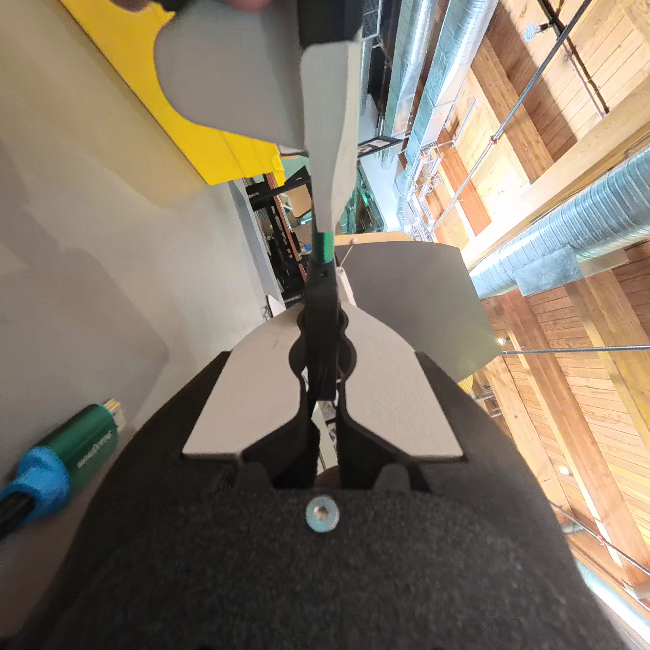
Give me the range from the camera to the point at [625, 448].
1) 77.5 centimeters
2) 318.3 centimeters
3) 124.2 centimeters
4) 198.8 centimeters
2
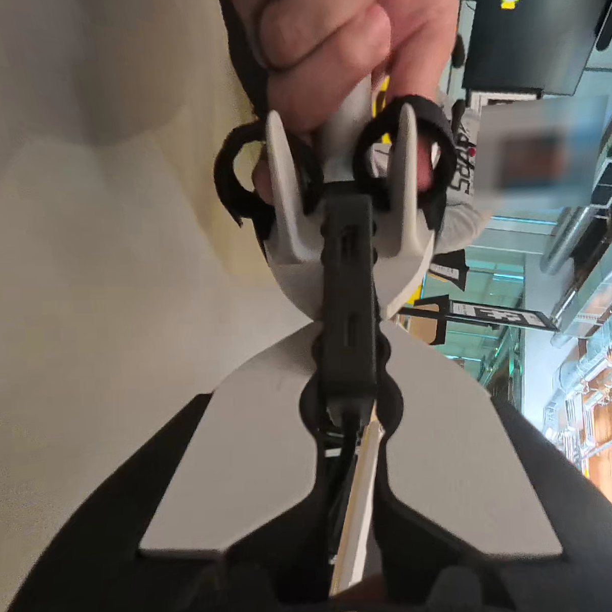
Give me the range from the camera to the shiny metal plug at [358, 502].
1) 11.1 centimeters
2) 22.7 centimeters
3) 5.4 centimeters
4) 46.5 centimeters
4
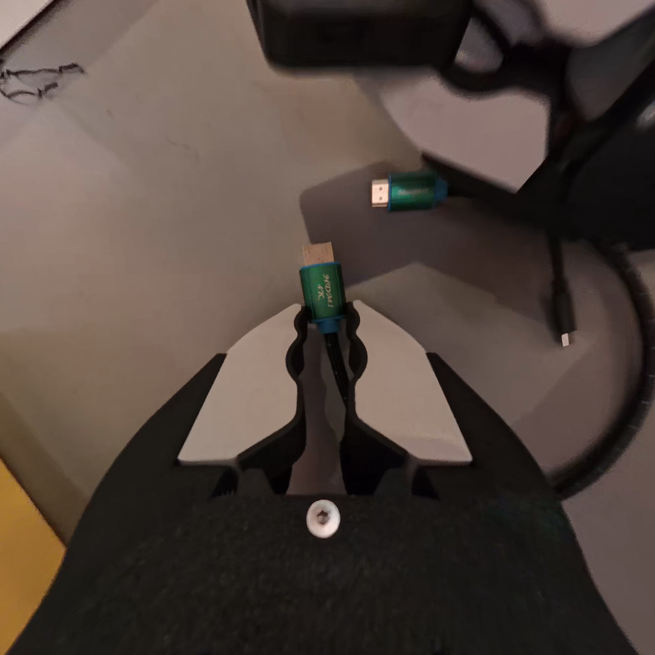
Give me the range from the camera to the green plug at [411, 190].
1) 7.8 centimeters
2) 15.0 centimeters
2
